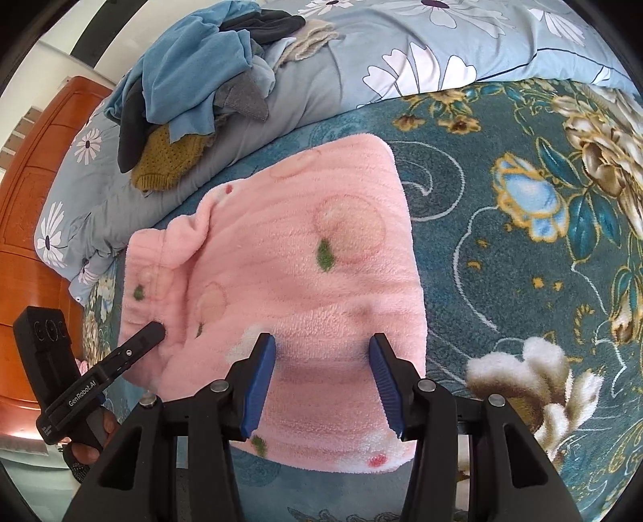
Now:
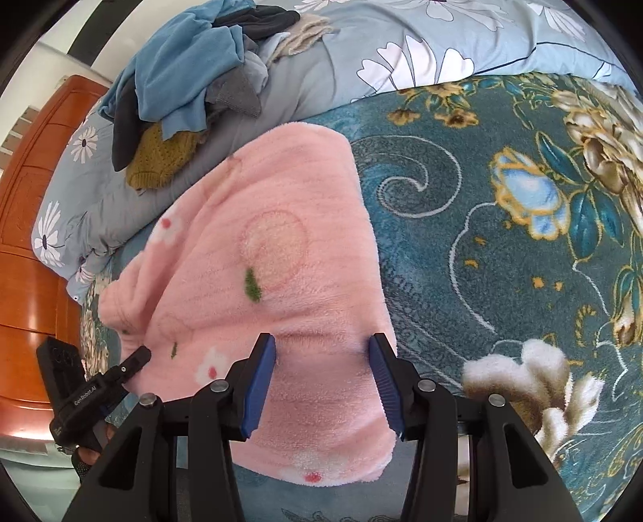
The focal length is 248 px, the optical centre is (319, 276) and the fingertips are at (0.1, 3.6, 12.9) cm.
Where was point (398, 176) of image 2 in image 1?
[404, 180]
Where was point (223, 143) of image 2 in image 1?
[230, 146]
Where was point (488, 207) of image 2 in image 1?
[490, 211]
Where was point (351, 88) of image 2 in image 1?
[357, 94]
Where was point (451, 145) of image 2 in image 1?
[455, 151]
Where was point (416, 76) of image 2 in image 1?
[420, 82]
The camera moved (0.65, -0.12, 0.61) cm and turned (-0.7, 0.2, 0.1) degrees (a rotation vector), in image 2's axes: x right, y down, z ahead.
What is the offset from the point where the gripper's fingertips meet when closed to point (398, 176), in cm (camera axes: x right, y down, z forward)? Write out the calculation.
Match in image 1: (404, 180)
Lens distortion: small
Without the rotation = (404, 180) rotated by (0.7, -0.2, -0.1) degrees = (403, 176)
Disparity in x = 403 - 398 = 5 px, too small to triangulate
Estimated depth ≈ 18.6 cm
Right of the camera ≈ 6.6 cm
Down from the camera ≈ -8.3 cm
From the fingertips = (right, down, depth) - fingertips = (6.6, -8.3, 18.6) - (0.1, 3.6, 12.9) = (6.5, -11.9, 5.7) cm
Between the fingers? no
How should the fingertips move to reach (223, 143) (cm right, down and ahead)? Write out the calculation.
Match in image 1: (230, 146)
Lens distortion: too large to triangulate
Estimated depth ≈ 25.7 cm
Right of the camera ≈ -11.9 cm
Down from the camera ≈ -16.4 cm
From the fingertips = (right, down, depth) - fingertips = (-11.9, -16.4, 25.7) - (0.1, 3.6, 12.9) = (-12.0, -20.0, 12.8) cm
Between the fingers? no
